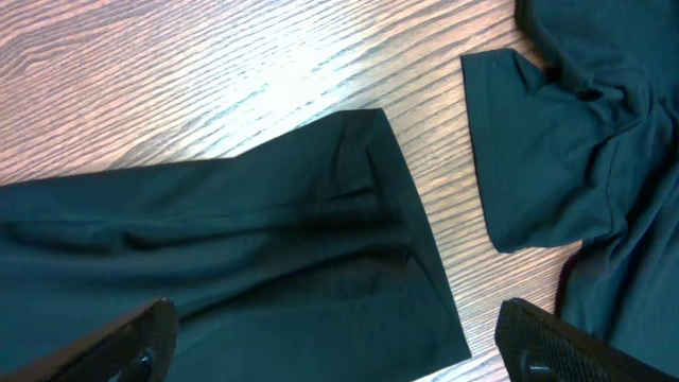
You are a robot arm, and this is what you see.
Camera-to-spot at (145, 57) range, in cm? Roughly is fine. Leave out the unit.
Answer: 25
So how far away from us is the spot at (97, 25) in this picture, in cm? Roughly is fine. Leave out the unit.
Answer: 25
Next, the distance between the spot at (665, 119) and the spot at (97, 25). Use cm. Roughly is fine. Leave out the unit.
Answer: 43
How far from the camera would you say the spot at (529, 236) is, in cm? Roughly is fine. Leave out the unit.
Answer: 27
